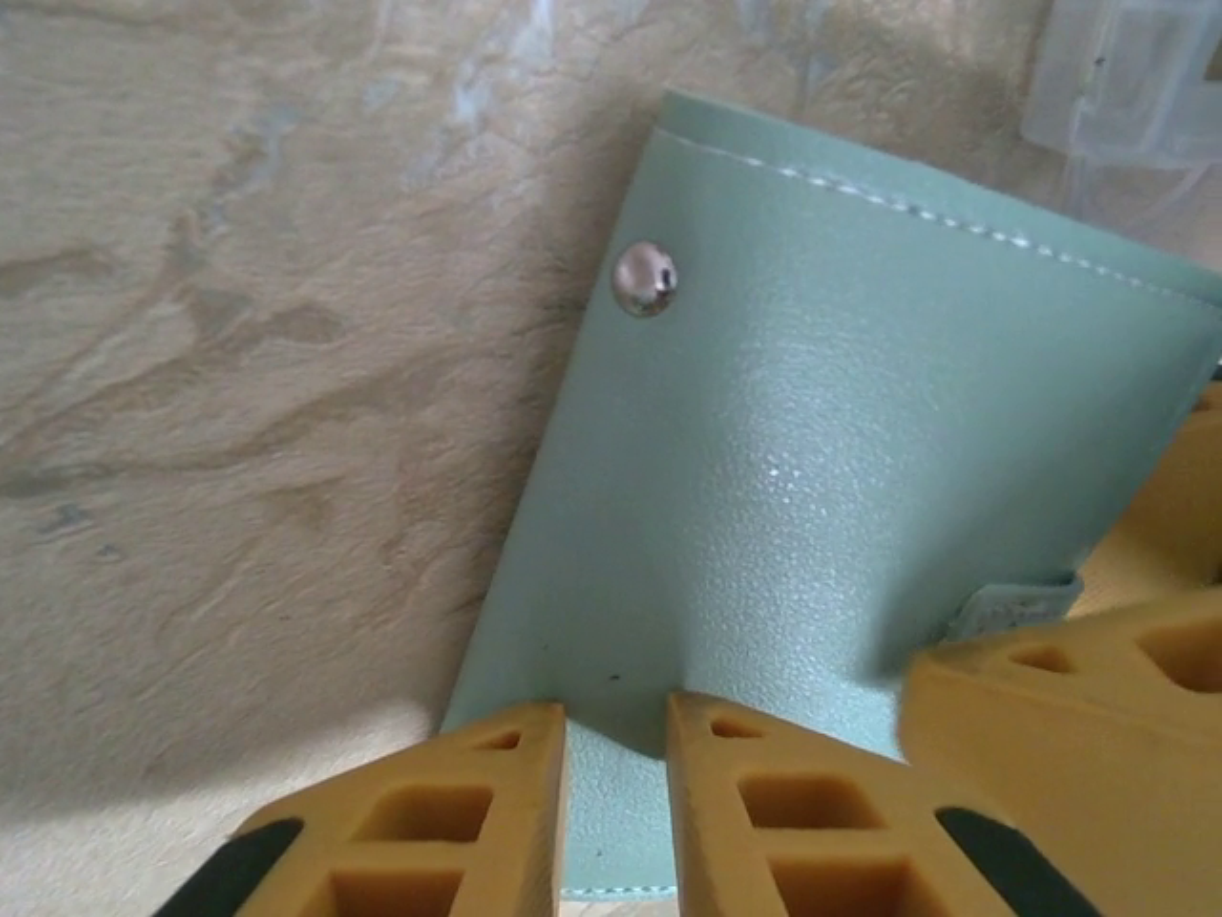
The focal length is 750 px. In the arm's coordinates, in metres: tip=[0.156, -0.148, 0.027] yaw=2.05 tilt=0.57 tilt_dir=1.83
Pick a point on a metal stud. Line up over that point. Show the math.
Metal stud: pixel (646, 277)
Where the gripper would land: (609, 725)
Error right in the image ≈ 0.005 m
Error up in the image ≈ 0.056 m
Image right, in the arm's axes = (cos(yaw), sin(yaw)) = (cos(2.05), sin(2.05)) = (-0.461, 0.887)
Image up, in the arm's axes = (-sin(yaw), cos(yaw)) = (-0.887, -0.461)
Move = error right · image right + error up · image up = 0.005 · (-0.461, 0.887) + 0.056 · (-0.887, -0.461) = (-0.052, -0.021) m
Goal = tip + move = (0.156, -0.148) + (-0.052, -0.021) = (0.104, -0.169) m
Distance to move = √((-0.052)² + (-0.021)²) = 0.056 m
Lined up already (within 0.02 m)? 0.056 ≥ 0.02, so no
